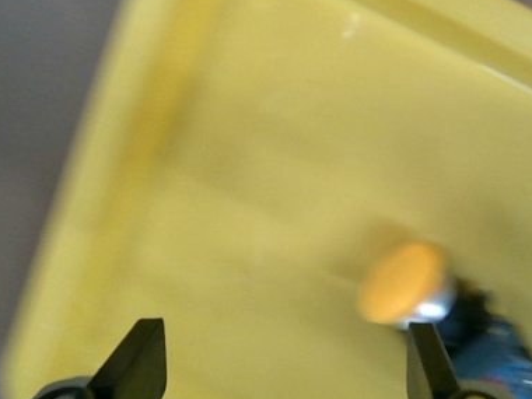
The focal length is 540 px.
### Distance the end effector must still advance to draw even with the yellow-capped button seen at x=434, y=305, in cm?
4.7 cm

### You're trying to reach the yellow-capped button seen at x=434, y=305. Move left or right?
right

